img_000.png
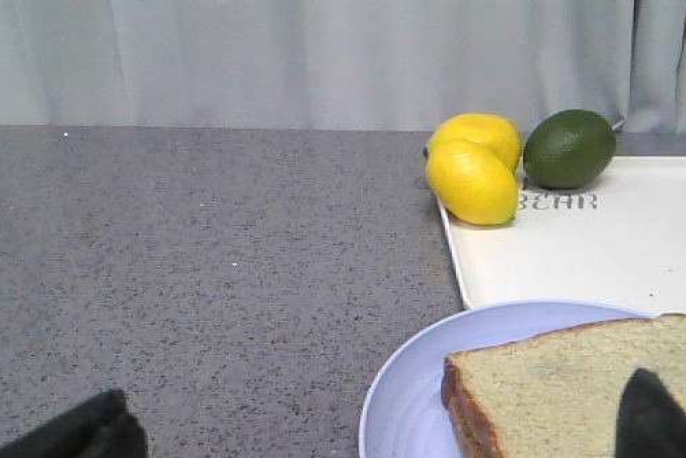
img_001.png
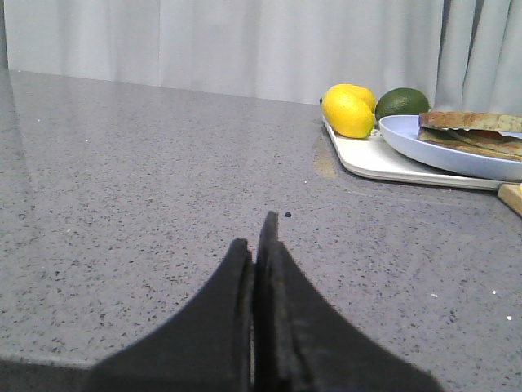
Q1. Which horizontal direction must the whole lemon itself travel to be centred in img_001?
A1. left

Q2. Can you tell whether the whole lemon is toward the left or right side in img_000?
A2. right

